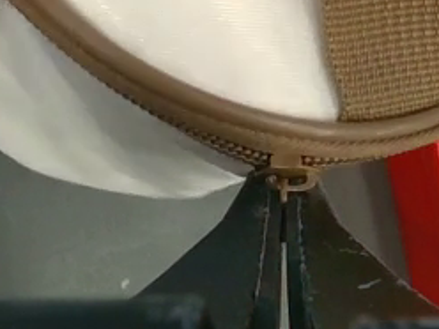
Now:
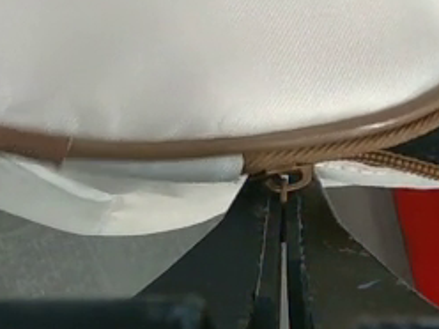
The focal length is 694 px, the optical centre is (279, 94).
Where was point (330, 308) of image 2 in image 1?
on the gripper
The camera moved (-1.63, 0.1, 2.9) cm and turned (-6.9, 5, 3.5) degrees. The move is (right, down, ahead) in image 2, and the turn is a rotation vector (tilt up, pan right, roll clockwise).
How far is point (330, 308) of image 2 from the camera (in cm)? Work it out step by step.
In image 1: it moves with the camera, so can't triangulate
Depth by eye ≈ 7.5 cm
